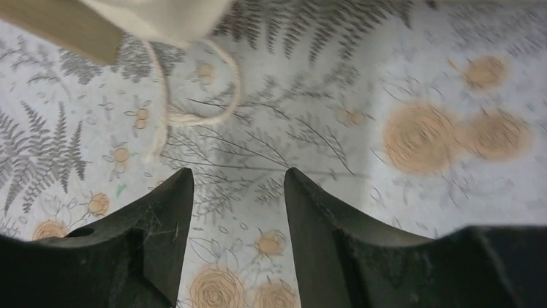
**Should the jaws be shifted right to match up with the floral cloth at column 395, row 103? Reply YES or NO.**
YES

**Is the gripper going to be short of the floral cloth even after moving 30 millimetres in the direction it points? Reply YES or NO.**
YES

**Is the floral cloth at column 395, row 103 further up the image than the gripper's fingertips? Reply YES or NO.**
YES

